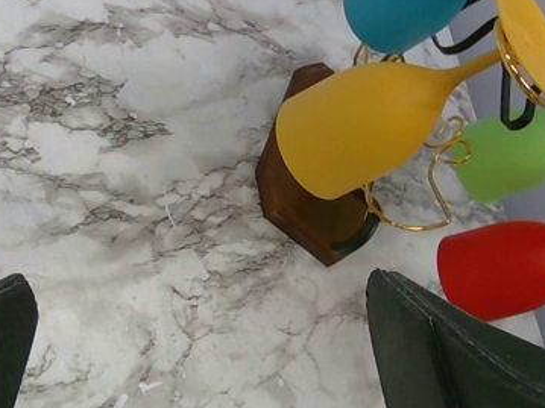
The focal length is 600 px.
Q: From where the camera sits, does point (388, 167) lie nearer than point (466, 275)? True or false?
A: True.
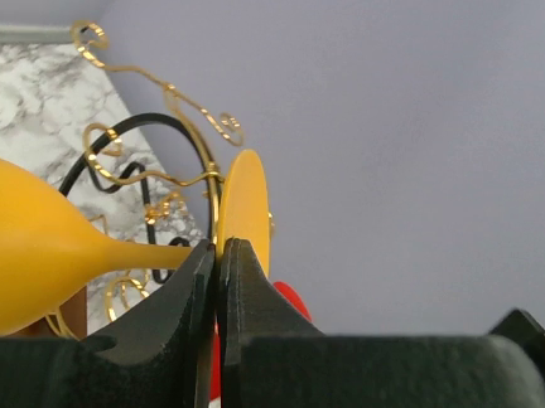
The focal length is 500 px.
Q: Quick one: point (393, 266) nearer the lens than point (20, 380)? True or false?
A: False.
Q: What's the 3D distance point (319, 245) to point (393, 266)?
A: 124 mm.
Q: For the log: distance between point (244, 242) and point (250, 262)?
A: 21 mm.
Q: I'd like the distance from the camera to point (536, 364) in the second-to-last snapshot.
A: 89 mm.
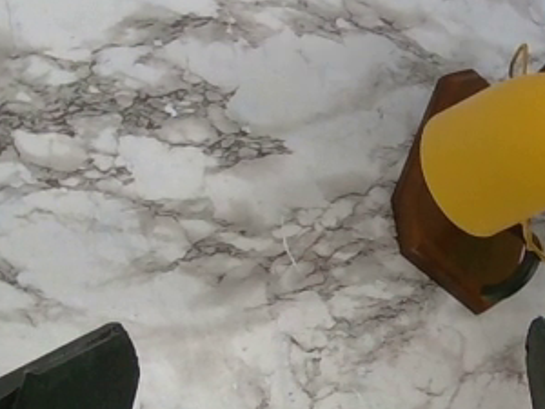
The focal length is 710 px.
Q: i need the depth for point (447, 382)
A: 525 mm.
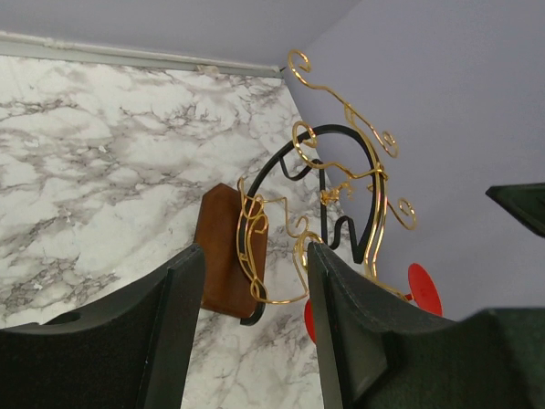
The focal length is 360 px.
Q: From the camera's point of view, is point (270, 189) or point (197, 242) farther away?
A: Point (270, 189).
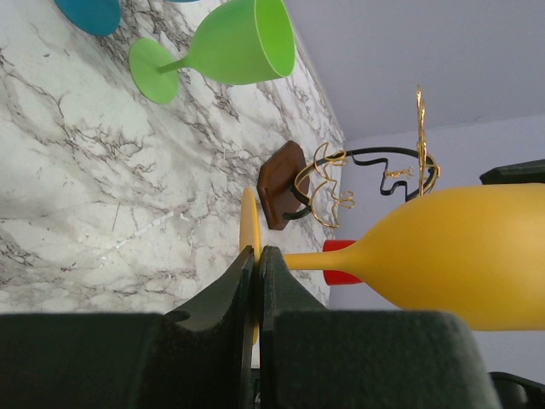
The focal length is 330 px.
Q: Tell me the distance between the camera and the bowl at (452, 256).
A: 151 mm.
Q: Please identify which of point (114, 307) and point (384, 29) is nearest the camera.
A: Point (114, 307).
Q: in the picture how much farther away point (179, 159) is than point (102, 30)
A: 95 mm.
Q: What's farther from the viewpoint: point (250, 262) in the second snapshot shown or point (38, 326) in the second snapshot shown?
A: Point (38, 326) in the second snapshot shown.
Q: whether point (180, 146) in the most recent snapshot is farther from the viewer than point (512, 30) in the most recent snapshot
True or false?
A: False.
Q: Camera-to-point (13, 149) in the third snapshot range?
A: 411 mm.
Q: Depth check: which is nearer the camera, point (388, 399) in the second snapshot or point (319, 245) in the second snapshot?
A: Point (388, 399) in the second snapshot.
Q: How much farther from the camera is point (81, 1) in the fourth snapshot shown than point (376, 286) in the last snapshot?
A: 320 mm.
